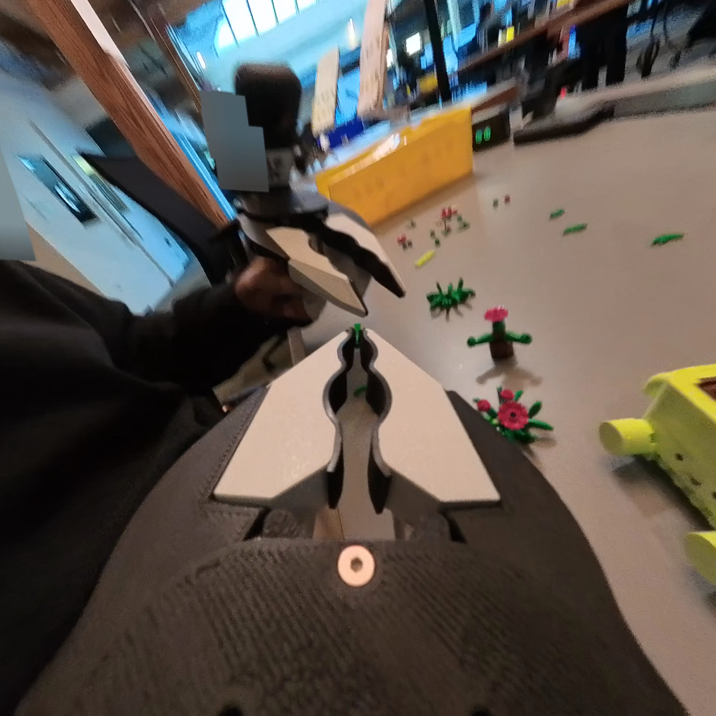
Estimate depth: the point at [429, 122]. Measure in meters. I'd estimate 0.657 meters.
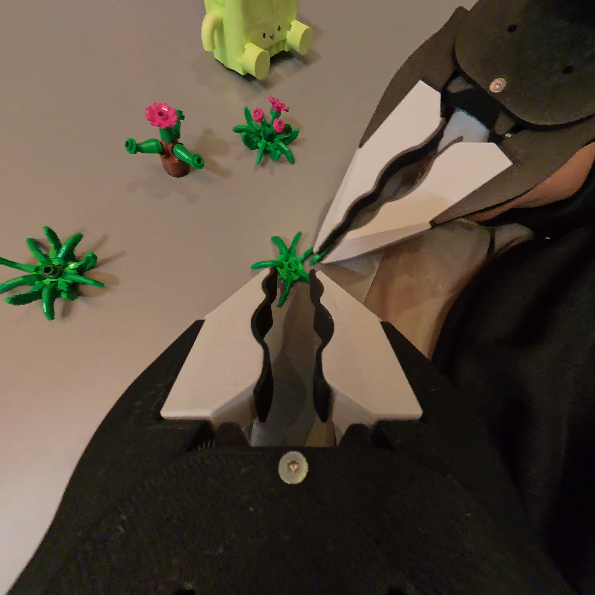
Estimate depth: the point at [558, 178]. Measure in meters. I'd estimate 0.150 meters.
